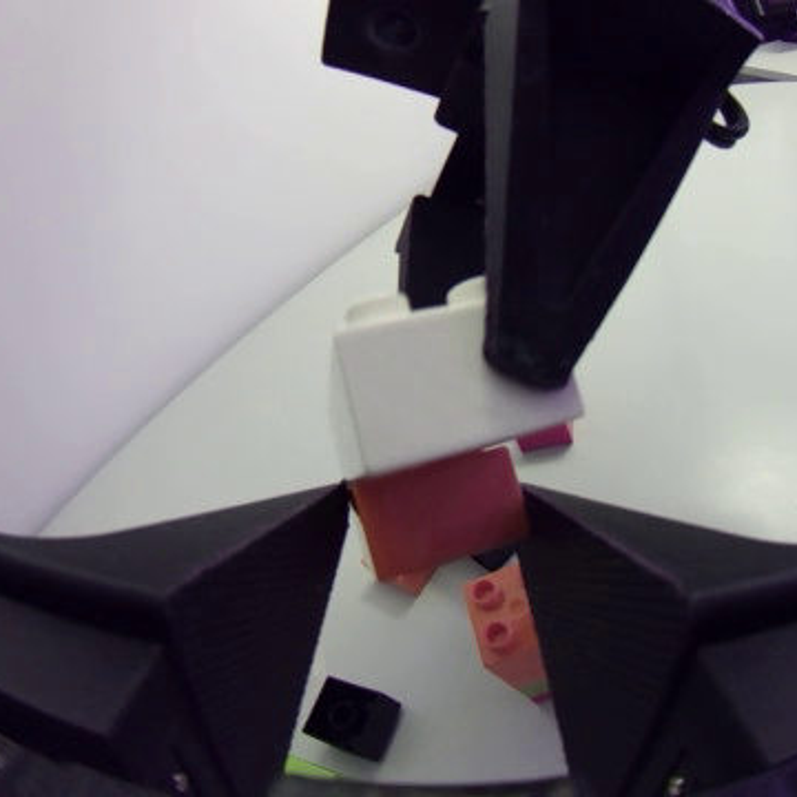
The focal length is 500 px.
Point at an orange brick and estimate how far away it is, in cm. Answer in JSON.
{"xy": [441, 508], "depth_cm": 9.1}
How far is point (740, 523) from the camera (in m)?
0.187
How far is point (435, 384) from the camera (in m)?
0.064
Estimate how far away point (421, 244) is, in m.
0.149
